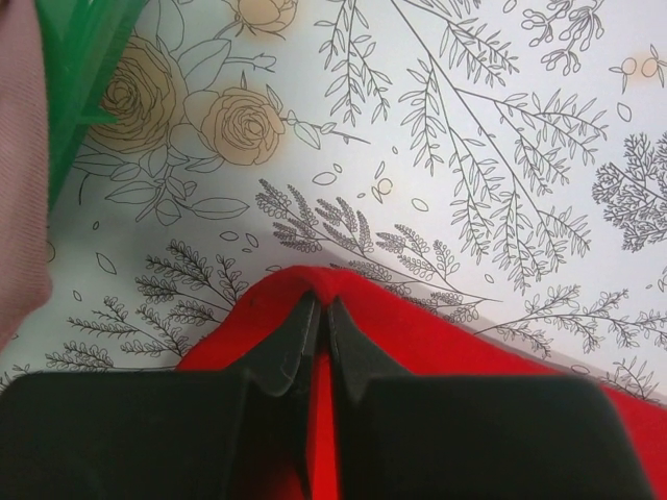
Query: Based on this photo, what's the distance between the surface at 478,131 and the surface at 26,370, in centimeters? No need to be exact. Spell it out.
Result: twenty centimetres
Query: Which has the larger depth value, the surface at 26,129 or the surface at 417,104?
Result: the surface at 417,104
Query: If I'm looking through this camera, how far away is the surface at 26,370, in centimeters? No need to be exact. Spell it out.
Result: sixteen centimetres
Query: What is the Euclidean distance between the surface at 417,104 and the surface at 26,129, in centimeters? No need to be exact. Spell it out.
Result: twelve centimetres
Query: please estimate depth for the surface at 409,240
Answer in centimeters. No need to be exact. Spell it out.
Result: seventeen centimetres
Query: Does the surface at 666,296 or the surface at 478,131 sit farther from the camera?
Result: the surface at 666,296
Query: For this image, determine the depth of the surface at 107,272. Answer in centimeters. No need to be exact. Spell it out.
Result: fifteen centimetres
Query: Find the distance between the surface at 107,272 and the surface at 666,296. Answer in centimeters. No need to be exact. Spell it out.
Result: twenty-five centimetres
